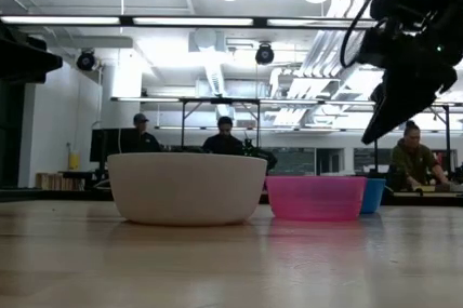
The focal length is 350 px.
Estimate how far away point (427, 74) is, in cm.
35.9
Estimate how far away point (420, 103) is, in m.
0.406
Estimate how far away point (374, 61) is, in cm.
46.4
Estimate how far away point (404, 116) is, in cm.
42.1
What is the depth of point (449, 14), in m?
0.424
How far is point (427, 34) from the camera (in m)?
0.428
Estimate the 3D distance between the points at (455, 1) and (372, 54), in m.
0.112
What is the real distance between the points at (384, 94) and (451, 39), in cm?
10.0
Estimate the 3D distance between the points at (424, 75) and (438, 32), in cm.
10.2
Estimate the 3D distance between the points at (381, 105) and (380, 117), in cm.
1.4
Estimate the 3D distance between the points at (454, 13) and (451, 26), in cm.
1.7
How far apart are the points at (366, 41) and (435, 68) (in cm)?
10.7
